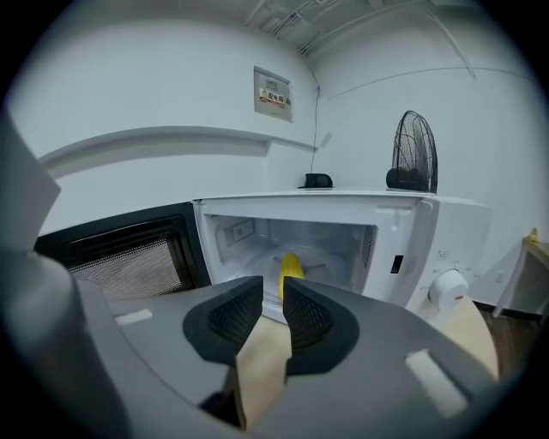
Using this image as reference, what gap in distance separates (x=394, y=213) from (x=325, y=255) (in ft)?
0.976

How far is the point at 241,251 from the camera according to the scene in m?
0.375

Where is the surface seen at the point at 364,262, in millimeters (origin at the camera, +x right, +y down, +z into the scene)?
(125, 68, 157)

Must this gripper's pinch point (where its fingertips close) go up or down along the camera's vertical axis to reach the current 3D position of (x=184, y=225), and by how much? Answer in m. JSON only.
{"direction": "up", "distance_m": 0.033}

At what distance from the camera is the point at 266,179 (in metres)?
1.253

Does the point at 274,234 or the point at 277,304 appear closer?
the point at 277,304

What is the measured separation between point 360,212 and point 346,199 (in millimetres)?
21

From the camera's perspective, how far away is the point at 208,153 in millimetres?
908

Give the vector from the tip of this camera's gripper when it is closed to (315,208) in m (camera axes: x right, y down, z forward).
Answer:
(0.052, -0.060, 0.039)

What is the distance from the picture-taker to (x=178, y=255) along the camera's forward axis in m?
0.222

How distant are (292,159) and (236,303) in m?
1.368

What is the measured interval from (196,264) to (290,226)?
1.050 feet

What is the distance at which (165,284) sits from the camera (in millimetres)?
203

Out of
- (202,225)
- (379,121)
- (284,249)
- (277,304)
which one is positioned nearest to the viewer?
(277,304)

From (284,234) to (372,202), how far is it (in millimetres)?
382

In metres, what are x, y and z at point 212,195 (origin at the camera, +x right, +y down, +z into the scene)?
(-0.512, -0.161, 0.978)

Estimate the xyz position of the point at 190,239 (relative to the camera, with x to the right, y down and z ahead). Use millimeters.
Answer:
(-174, 50, 234)

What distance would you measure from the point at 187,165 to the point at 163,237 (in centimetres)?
88.3

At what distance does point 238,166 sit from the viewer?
1.074 meters

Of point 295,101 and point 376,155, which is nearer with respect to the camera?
point 376,155

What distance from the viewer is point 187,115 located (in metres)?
0.647

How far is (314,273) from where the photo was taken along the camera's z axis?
310mm

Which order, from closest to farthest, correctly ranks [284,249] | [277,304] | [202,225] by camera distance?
[277,304]
[202,225]
[284,249]

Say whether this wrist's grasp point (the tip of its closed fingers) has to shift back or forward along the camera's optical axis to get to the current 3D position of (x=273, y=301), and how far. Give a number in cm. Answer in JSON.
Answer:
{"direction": "forward", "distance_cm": 12.4}

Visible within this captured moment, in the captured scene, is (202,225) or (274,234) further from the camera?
(274,234)

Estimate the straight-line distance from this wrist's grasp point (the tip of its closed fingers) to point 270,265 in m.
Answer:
0.271

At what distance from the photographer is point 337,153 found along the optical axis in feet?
4.296
